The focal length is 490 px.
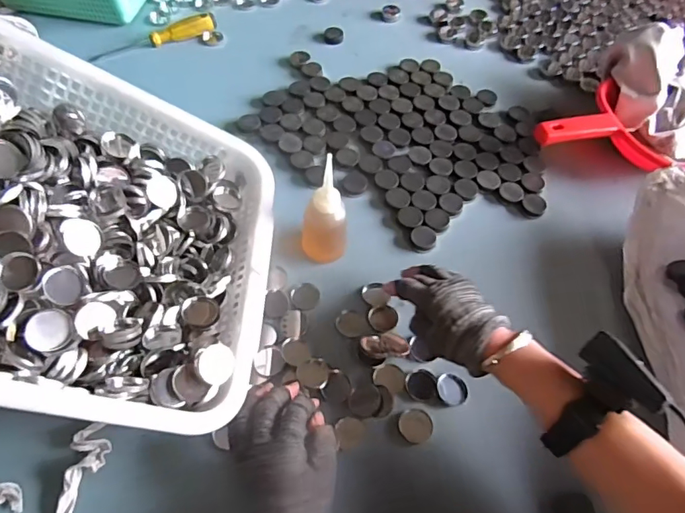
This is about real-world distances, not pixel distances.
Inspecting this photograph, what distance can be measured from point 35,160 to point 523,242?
561mm

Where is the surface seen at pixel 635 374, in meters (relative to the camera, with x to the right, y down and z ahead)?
(0.235, 0.094, 0.392)

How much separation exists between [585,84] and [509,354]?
0.583m

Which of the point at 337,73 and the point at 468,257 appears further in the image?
the point at 337,73

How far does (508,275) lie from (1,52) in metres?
0.595

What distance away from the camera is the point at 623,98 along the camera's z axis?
720mm

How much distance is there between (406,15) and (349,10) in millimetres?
106

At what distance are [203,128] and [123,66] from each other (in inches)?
14.63

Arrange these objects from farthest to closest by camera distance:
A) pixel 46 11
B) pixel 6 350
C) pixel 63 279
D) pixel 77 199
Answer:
1. pixel 46 11
2. pixel 77 199
3. pixel 63 279
4. pixel 6 350

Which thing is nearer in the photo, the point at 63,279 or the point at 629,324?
the point at 63,279

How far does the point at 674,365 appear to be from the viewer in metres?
0.552

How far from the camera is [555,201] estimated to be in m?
0.671

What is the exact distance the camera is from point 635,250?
608 mm

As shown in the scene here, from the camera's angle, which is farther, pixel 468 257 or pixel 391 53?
pixel 391 53

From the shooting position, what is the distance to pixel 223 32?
85.0 centimetres

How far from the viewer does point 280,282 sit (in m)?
0.594

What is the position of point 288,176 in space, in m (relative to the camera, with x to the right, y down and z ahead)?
(-0.074, -0.110, 0.677)

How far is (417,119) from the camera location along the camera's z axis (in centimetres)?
73.9

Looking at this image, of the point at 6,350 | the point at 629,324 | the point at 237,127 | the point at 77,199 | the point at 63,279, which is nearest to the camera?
the point at 6,350

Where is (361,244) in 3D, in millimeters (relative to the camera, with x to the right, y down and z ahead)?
(25, -16, 642)

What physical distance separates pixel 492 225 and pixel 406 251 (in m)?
0.123

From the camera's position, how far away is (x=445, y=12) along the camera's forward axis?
2.972 ft

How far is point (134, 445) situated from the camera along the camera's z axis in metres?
0.484
